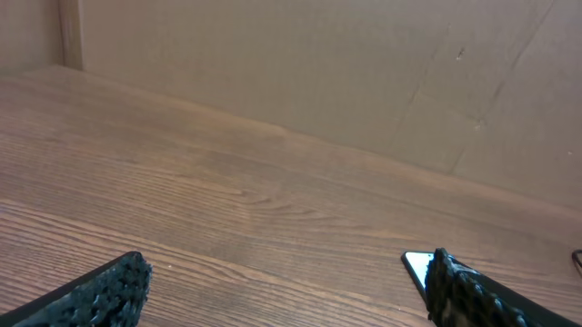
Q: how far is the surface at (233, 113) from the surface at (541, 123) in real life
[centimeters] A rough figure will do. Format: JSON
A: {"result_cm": 61}
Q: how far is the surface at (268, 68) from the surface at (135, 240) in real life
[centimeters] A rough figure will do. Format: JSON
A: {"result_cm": 40}
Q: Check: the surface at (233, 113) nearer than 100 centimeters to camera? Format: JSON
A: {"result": true}
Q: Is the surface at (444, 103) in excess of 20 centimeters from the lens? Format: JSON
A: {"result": true}
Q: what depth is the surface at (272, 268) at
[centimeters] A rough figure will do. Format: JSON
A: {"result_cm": 31}
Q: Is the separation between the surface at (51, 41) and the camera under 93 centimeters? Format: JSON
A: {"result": true}
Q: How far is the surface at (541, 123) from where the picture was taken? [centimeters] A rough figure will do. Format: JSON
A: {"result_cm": 57}
